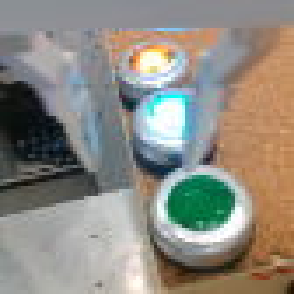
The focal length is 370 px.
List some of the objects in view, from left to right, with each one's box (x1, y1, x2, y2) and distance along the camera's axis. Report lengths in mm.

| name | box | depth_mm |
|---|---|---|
| black keyboard | [14, 112, 77, 164] | 1884 |
| blue lit button | [147, 91, 189, 140] | 277 |
| green push button | [164, 175, 234, 231] | 228 |

